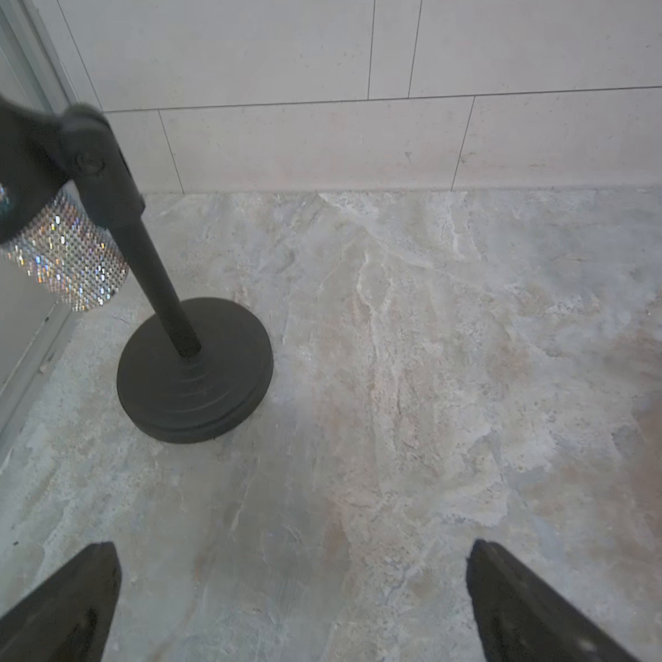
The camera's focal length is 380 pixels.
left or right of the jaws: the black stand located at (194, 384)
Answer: left
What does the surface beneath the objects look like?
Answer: Mottled grey-beige, stone-like surface
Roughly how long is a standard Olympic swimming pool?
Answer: 50 metres
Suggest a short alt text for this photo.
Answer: Dark round-based stand holding a sparkly cylinder
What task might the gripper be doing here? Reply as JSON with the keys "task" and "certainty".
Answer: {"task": "possibly approaching or moving the stand with the sparkly item", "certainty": "low"}
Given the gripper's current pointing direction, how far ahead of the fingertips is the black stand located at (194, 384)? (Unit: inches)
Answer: 5.5 inches
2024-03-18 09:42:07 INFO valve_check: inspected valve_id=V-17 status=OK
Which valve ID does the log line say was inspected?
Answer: The log line says valve V-17 was inspected.
